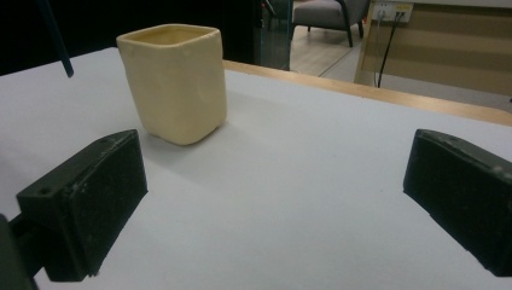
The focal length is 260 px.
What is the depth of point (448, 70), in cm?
127.5
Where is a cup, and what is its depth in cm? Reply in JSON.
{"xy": [172, 52], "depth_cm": 22.9}
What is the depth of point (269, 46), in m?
1.859
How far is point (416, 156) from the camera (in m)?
0.084
